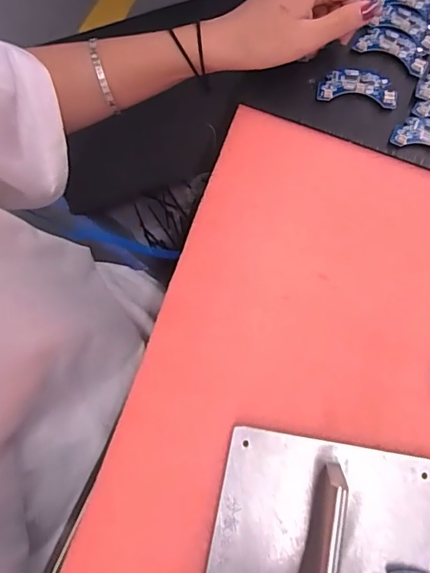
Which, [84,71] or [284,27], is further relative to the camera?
[84,71]

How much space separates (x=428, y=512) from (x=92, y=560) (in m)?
0.220

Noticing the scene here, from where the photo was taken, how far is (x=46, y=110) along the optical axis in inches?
13.65

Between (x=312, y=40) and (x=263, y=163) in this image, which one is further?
(x=263, y=163)

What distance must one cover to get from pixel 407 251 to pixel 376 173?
0.068 metres

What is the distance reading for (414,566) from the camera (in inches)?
12.34

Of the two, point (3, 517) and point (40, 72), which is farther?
point (3, 517)

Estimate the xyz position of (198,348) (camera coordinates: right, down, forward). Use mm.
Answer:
(-9, 42, 359)

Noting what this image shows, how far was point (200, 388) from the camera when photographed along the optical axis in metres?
0.354

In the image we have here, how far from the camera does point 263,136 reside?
0.368 m

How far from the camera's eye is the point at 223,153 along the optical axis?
37.4cm

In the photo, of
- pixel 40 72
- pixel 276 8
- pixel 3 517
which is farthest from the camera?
pixel 3 517

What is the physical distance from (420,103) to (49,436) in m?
0.404

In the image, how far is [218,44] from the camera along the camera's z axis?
325mm

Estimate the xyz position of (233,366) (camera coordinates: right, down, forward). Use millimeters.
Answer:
(17, 54, 353)

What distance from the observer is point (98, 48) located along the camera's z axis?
344 millimetres

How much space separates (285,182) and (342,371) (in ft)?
0.499

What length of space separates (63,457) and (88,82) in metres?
0.305

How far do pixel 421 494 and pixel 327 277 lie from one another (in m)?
0.156

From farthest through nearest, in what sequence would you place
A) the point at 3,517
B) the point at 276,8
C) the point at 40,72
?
the point at 3,517, the point at 40,72, the point at 276,8

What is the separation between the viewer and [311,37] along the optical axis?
1.024ft

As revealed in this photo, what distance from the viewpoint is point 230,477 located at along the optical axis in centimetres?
33.8

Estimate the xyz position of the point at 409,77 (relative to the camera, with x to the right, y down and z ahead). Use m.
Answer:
(0.164, -0.177, 0.346)
